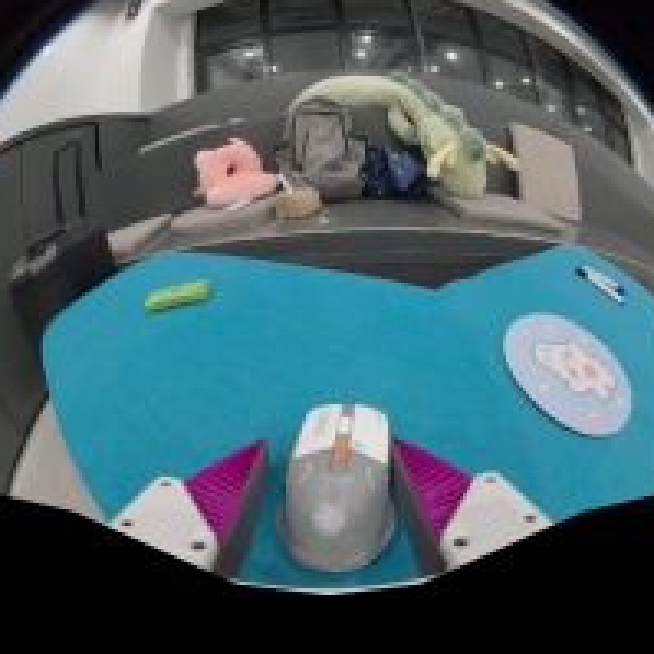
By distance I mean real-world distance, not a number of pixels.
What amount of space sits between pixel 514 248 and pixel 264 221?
0.751 meters

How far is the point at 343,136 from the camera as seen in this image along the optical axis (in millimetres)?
908

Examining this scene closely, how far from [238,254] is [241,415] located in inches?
22.21

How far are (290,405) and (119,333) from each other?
1.040 ft

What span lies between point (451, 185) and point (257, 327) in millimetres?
908

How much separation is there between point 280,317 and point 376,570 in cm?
30.0

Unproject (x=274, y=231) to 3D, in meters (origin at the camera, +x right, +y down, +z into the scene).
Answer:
(-0.138, -0.251, 0.720)

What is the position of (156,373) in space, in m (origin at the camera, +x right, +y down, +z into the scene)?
(-0.194, 0.051, 0.282)

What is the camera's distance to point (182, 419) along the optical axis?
229mm

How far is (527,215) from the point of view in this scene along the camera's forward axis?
2.534 feet

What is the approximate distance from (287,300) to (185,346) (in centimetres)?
15.2

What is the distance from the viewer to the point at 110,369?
28.9cm

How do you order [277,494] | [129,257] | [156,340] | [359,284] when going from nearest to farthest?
[277,494] → [156,340] → [359,284] → [129,257]

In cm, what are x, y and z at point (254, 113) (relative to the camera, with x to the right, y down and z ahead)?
(-43.9, -130.0, 133.9)

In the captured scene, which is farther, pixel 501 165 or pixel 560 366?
pixel 501 165

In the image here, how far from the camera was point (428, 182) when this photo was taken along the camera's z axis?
1.081 metres

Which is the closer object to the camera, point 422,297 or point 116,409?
point 116,409

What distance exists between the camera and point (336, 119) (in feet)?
2.915

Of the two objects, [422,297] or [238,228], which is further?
[238,228]

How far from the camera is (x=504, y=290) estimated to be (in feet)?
1.272

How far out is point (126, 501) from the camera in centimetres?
15.3

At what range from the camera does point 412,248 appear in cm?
69.7

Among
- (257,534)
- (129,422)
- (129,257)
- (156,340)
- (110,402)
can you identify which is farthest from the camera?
(129,257)
